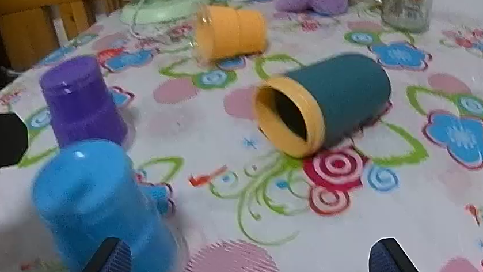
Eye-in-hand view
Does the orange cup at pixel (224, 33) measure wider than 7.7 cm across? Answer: no
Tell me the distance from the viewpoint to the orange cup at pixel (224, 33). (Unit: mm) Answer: It's roughly 386 mm from the lens.
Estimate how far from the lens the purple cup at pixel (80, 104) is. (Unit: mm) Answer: Roughly 255 mm.
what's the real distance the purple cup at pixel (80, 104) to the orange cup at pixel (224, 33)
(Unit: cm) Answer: Approximately 19.3 cm.
